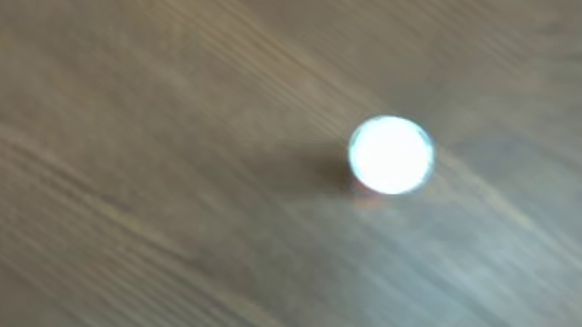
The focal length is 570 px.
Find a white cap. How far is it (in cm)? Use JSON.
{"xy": [390, 142], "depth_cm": 25.6}
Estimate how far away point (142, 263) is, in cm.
39.2
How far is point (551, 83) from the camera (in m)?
0.392
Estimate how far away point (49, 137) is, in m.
0.395
